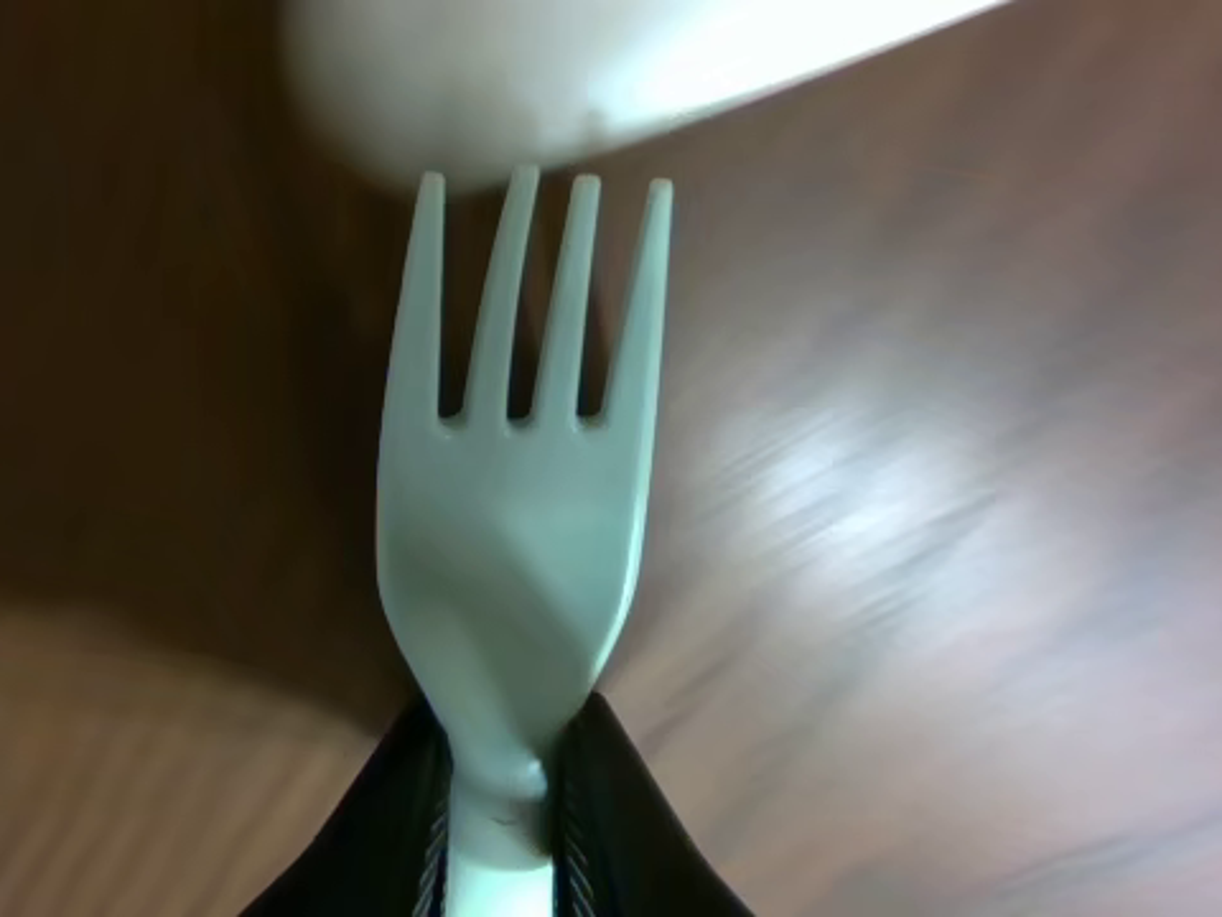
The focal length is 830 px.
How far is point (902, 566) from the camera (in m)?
0.087
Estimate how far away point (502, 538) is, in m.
0.081
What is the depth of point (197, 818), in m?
0.104
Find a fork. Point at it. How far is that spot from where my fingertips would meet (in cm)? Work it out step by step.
Where the fingertips would meet: at (497, 758), depth ≈ 9.5 cm
Fork: at (510, 495), depth ≈ 7.9 cm
Forward = object depth - fingertip depth = 7.9 - 9.5 = -1.6 cm
Right of the fingertips ≈ 0.1 cm
Down from the fingertips ≈ -3.1 cm
Total distance = √(forward² + right² + down²) = √((-1.6)² + 0.1² + (-3.1)²) = 3.5 cm
